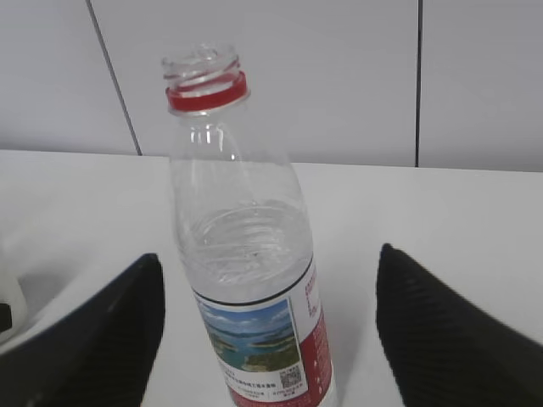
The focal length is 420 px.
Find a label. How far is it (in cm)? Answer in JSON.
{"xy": [270, 342], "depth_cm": 19.2}
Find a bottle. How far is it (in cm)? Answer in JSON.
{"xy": [242, 225], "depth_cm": 17.4}
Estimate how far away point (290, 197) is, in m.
0.46
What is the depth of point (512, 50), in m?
0.41
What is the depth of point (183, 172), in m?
0.17
